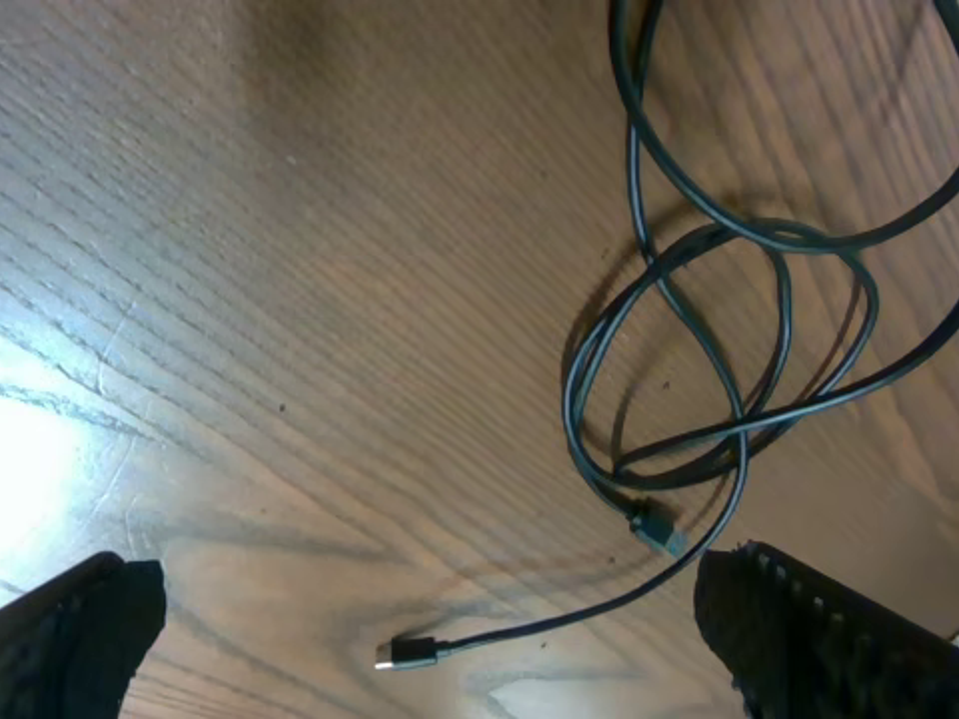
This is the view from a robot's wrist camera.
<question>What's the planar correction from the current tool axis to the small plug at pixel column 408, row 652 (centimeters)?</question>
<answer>Shift 0.8 cm to the left and 17.1 cm down.</answer>
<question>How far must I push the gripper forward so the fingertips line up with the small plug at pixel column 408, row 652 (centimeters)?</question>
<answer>13.0 cm ahead.</answer>
